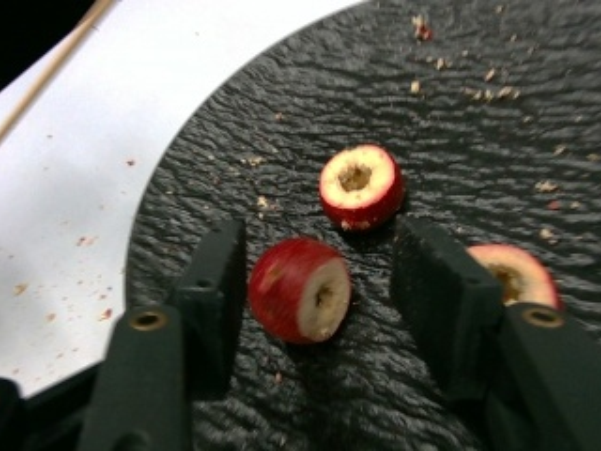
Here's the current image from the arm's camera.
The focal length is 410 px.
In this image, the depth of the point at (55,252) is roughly 0.222 metres.
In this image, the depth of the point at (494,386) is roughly 0.068 metres.
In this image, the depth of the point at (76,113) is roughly 0.308 metres.
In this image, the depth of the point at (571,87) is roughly 0.140 metres.
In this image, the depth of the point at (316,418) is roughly 0.111 metres.
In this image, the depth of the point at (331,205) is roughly 0.135 metres.
